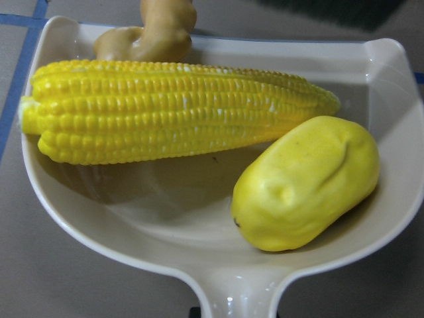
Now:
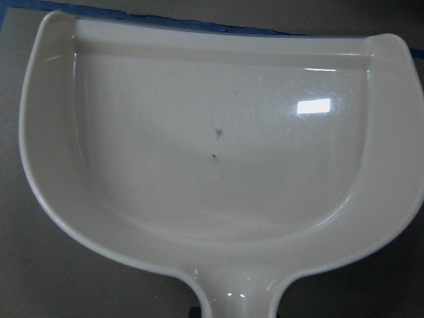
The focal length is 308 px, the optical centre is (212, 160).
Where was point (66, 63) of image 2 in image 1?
hidden
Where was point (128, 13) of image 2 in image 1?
hidden
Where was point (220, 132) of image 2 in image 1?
hidden
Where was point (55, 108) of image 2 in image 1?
hidden
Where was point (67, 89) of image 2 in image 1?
hidden
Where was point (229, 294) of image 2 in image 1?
out of view
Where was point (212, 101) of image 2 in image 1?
hidden
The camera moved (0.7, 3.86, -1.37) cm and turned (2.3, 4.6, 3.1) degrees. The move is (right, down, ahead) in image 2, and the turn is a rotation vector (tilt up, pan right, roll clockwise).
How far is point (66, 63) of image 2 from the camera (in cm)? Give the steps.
Match in image 1: hidden, so can't triangulate
Estimated depth: about 23.1 cm
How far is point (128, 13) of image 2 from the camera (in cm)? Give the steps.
Match in image 1: hidden, so can't triangulate
Estimated depth: about 26.2 cm
